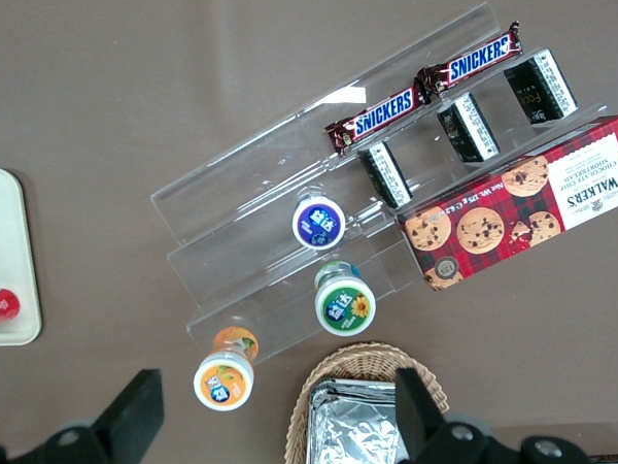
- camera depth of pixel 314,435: 55.6 centimetres
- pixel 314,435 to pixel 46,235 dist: 46.0 centimetres
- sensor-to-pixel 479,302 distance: 59.5 centimetres
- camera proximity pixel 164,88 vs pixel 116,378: Pixel 164,88
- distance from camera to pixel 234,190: 55.8 centimetres
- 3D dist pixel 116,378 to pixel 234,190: 34.6 centimetres
